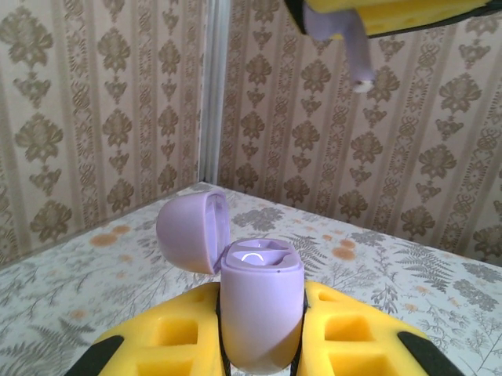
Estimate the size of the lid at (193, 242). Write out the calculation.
Actual size ≈ 1.9 cm
Edges: (190, 194), (196, 272)
Size in pixels = sqrt((196 - 190)^2 + (272 - 194)^2) = 78 px
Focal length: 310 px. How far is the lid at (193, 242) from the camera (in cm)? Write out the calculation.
Distance = focal length * actual size / size in pixels = 310 * 1.9 / 78 = 7.6 cm
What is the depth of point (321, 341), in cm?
6.4
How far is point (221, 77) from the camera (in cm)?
77.0
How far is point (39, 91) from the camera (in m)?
0.43
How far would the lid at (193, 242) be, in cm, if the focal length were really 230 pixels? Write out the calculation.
Distance = focal length * actual size / size in pixels = 230 * 1.9 / 78 = 5.6 cm
